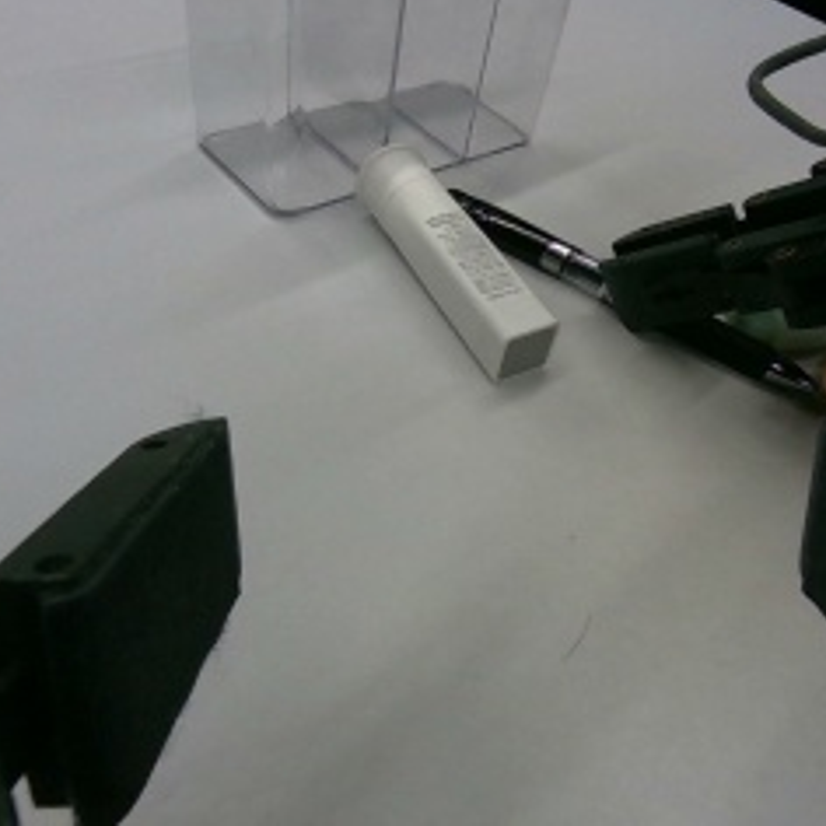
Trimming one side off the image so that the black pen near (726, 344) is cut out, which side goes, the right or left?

right

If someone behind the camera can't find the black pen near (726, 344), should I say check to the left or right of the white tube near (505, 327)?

right

